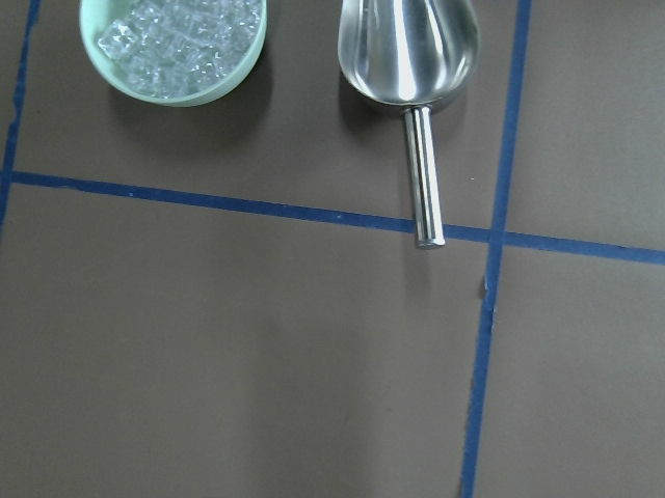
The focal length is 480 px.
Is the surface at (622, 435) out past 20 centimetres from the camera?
Yep
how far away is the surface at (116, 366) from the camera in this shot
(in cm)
Around 38.5 centimetres
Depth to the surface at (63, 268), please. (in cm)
Around 39.4 centimetres
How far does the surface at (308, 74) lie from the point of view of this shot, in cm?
Around 38.1 centimetres
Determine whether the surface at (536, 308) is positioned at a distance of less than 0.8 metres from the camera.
Yep
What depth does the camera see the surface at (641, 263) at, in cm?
Around 34.7 centimetres
